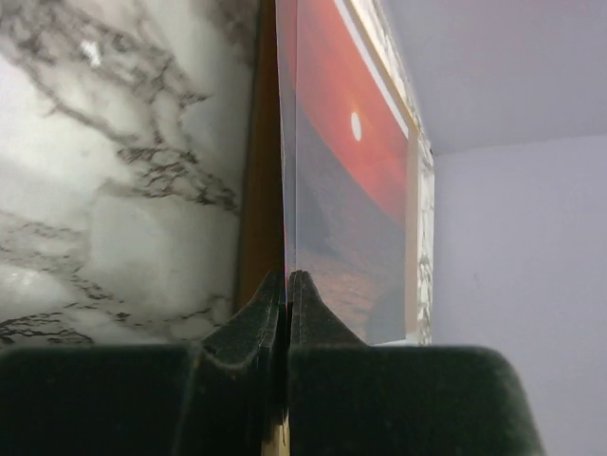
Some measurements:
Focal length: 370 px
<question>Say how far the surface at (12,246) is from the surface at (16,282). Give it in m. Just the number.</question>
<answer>0.010</answer>
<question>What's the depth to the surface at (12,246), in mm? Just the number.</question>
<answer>102</answer>
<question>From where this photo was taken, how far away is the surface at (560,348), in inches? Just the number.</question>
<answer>22.8</answer>
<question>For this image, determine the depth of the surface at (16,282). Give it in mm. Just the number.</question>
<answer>102</answer>
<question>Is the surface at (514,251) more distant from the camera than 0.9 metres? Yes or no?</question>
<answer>No.</answer>
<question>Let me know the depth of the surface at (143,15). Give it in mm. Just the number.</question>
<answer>142</answer>
